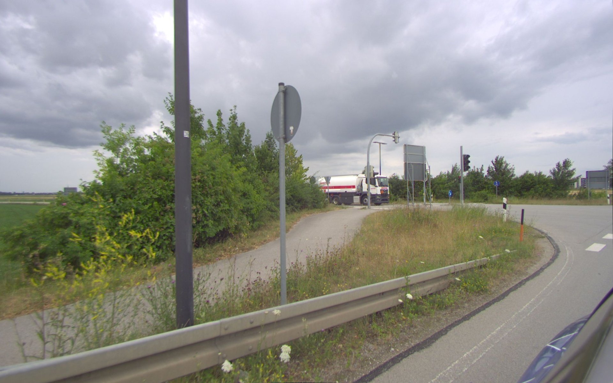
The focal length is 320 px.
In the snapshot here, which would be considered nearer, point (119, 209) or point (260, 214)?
point (119, 209)

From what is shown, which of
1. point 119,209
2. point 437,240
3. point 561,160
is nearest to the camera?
point 119,209

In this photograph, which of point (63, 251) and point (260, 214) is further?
point (260, 214)

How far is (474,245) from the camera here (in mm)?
8001

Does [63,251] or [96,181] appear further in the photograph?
[96,181]

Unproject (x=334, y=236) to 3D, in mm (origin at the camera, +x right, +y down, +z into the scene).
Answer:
(1013, 1503, 10157)

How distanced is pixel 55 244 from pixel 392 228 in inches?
343

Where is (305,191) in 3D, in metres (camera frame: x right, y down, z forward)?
(0.17, 0.24, 21.56)

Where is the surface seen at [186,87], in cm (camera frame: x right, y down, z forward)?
(-100, -84, 276)

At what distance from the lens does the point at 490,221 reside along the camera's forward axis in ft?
40.1

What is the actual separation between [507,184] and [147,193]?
51.0m

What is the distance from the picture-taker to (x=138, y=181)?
7040 mm

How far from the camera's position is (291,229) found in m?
12.8

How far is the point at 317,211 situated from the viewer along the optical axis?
2170cm

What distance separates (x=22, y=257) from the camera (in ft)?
17.7

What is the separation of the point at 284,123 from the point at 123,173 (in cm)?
574

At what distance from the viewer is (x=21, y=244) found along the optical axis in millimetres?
5427

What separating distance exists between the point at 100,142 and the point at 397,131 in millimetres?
24742

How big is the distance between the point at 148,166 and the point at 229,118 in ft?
26.4

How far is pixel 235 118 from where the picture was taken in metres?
15.0

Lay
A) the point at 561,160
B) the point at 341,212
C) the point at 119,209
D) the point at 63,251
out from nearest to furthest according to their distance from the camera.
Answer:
the point at 63,251 < the point at 119,209 < the point at 341,212 < the point at 561,160

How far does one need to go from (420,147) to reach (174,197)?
604 inches

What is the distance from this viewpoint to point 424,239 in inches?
312
